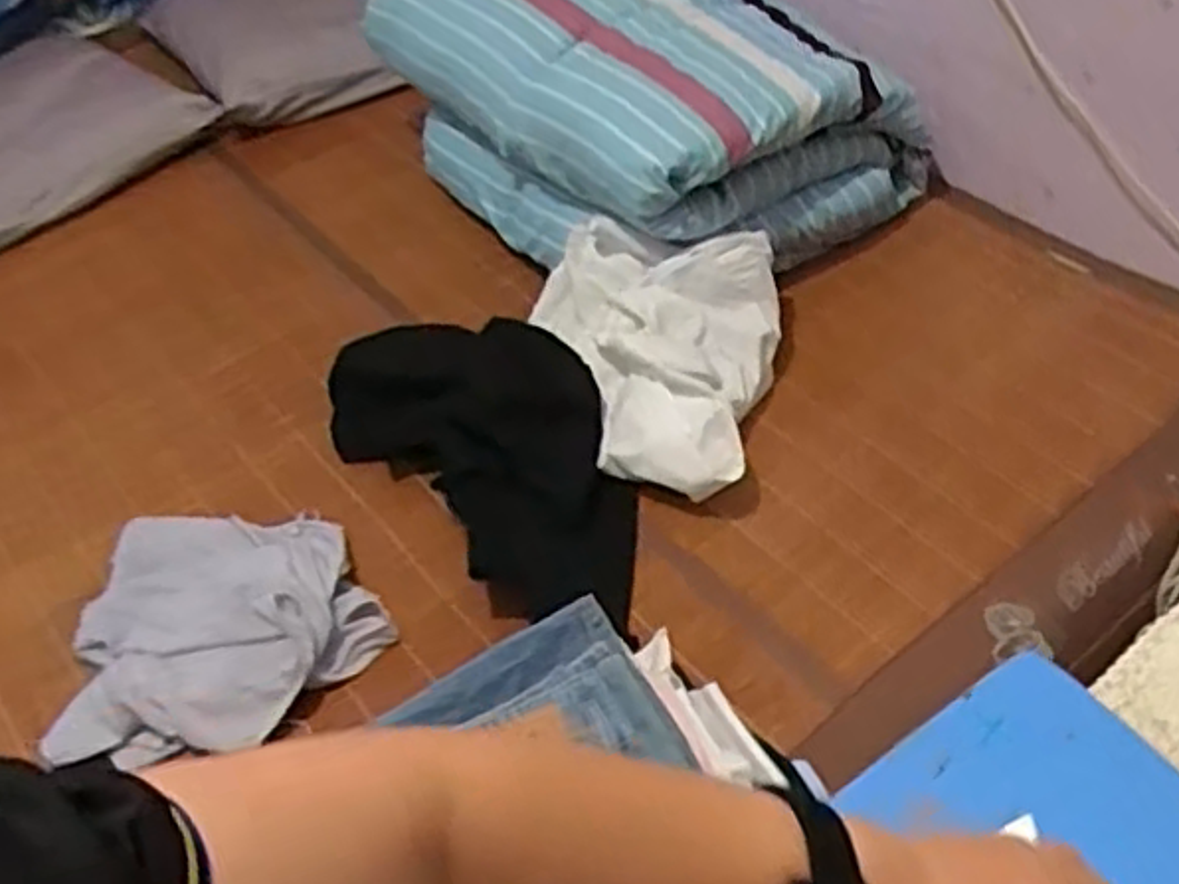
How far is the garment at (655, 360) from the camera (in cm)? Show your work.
Edge pixels: (700, 243), (700, 503)
Actual size ≈ 29.8 cm
Size in the image = 503 − 243 = 260 px
Focal length ≈ 1110 px
Depth = focal length × actual size / size in the image = 1110 × 29.8 / 260 = 127.2 cm
